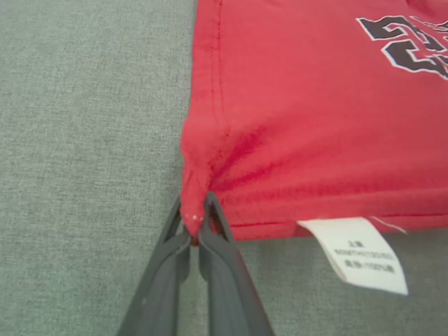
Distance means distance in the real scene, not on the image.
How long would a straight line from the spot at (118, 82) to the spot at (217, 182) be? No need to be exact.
8 cm.
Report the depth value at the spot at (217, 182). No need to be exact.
13 cm.
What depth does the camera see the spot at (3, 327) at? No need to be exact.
8 cm.
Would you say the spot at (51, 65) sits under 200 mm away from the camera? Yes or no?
Yes.
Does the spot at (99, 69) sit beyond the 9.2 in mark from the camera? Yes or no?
No.
